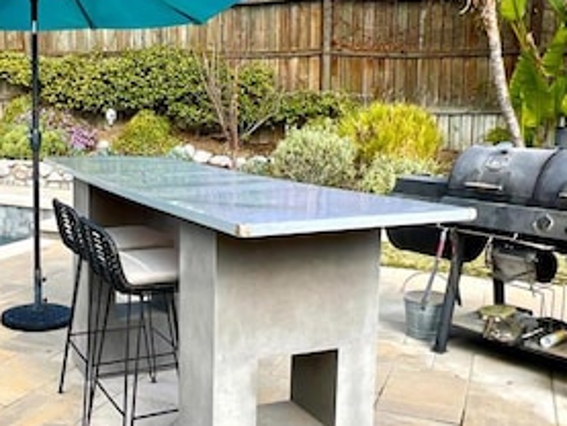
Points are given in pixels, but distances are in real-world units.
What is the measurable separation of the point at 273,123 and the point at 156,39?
2.30m

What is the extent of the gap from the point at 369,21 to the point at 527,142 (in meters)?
2.94

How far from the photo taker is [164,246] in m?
2.89

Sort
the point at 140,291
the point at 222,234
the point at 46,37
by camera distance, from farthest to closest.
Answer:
1. the point at 46,37
2. the point at 140,291
3. the point at 222,234

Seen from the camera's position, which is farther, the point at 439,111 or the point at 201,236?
the point at 439,111

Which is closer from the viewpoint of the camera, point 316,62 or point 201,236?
point 201,236

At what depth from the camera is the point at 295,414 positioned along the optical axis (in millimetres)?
2329

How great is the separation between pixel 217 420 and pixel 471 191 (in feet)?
6.85

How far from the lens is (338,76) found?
9320 millimetres

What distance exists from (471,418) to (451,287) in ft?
2.76

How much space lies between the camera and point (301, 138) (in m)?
7.63

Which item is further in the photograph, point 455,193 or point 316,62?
point 316,62

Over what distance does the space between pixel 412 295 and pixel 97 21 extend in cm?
269

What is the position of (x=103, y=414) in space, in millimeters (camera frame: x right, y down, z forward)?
(-782, 870, 2818)

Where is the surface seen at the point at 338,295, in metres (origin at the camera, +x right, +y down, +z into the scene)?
(0.16, 0.25, 2.10)

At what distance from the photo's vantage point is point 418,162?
748 cm

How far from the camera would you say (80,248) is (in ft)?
8.58

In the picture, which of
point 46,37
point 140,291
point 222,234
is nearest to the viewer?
point 222,234

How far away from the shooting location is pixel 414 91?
9117 mm

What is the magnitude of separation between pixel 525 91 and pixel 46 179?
229 inches

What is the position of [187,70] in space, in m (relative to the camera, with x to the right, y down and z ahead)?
(-1.39, -2.02, 9.39)

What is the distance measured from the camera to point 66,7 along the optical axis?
4.27 meters

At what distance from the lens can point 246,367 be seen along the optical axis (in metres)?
1.98
